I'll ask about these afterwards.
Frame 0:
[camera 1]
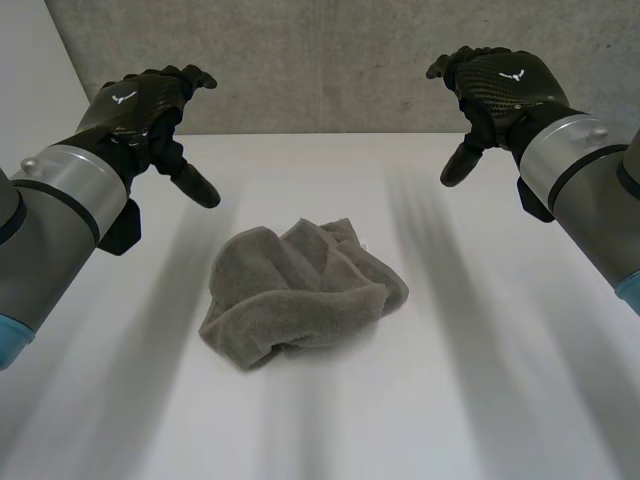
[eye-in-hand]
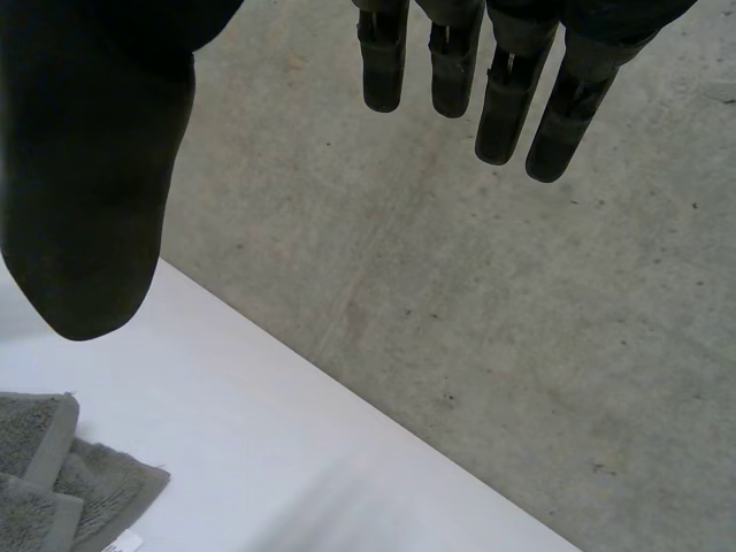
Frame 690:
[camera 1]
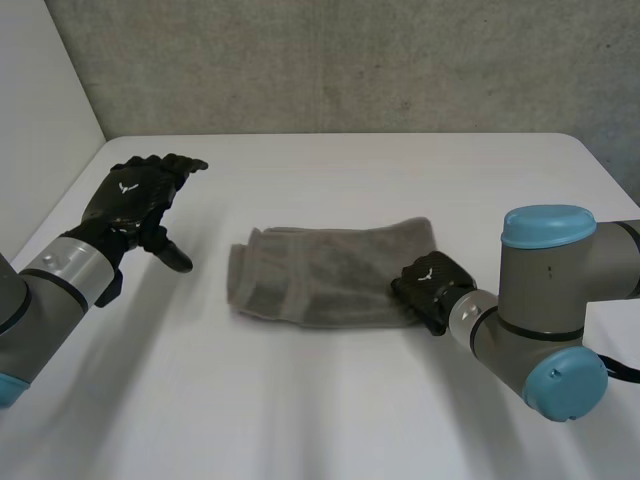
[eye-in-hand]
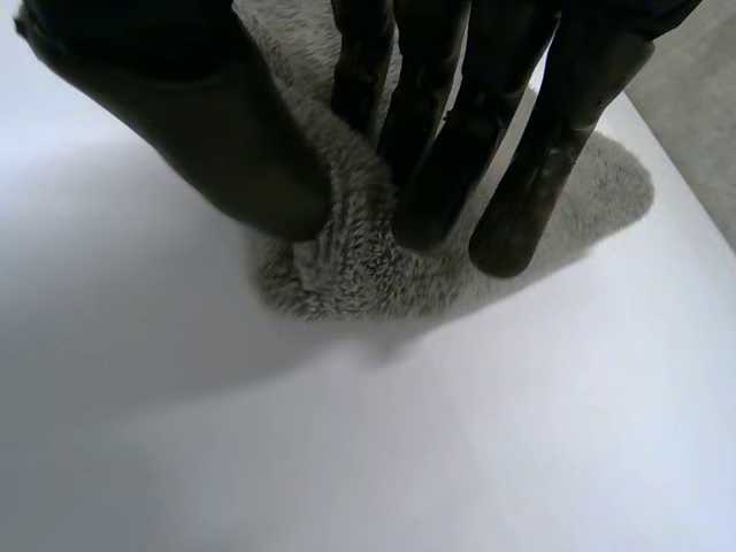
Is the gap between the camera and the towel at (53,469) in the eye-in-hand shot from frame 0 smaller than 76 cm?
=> yes
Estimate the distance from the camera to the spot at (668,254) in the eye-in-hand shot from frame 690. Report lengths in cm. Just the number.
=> 37.0
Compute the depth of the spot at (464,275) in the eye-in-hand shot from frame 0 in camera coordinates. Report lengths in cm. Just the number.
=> 63.4
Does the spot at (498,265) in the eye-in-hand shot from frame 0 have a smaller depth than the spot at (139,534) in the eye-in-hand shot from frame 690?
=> no
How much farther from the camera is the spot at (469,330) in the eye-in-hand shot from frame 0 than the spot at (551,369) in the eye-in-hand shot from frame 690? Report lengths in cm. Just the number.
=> 43.9
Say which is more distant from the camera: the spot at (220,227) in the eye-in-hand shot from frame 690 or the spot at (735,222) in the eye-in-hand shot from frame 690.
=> spot at (735,222) in the eye-in-hand shot from frame 690
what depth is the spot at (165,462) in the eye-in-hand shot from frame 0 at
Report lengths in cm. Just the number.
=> 39.9
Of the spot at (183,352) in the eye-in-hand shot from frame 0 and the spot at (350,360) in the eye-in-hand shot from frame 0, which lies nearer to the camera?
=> spot at (183,352) in the eye-in-hand shot from frame 0
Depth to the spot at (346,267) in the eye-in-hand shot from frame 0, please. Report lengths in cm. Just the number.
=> 69.9
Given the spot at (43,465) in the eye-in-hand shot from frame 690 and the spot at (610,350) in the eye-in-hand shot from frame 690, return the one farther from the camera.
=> spot at (610,350) in the eye-in-hand shot from frame 690
